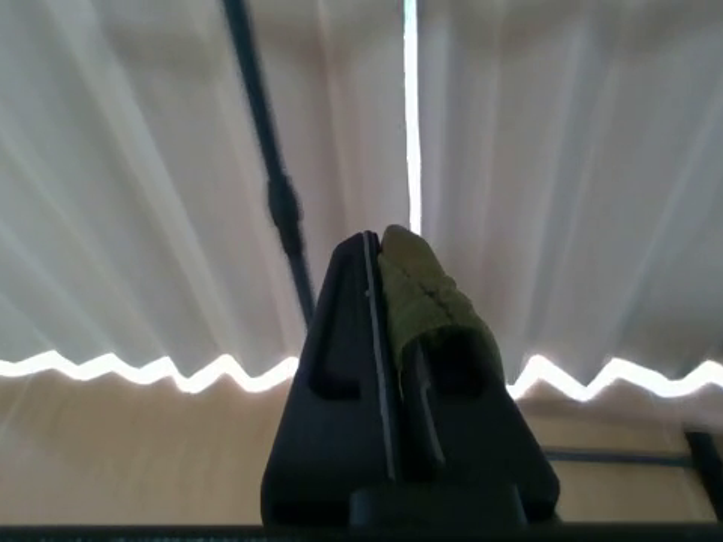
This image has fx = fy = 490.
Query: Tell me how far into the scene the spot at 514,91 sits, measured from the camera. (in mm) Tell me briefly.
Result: 651 mm, roughly.
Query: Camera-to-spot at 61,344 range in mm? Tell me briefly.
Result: About 1240 mm.
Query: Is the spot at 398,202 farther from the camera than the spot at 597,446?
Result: no
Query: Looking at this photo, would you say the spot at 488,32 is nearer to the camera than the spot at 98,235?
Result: yes
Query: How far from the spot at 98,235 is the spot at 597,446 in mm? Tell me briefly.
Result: Approximately 1116 mm.
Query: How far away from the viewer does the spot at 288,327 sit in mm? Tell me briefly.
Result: Depth: 1125 mm.
